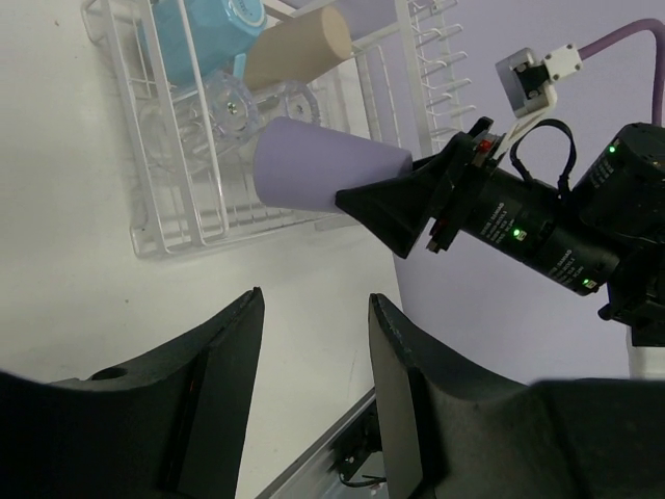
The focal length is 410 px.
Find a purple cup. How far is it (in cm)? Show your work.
Location: (306, 161)
Endpoints: (320, 211), (340, 132)
Apparent size = sqrt((340 - 320)^2 + (211 - 132)^2) = 81 px
Real size: about 7.1 cm
Depth = focal length * real size / apparent size = 410 * 7.1 / 81 = 35.9 cm
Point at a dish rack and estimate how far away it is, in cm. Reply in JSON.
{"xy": [188, 212], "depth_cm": 35.8}
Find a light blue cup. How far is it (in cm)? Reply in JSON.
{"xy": [227, 26], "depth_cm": 35.8}
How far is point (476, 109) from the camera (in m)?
0.790
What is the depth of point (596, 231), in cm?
28.6
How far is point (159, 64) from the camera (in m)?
0.345
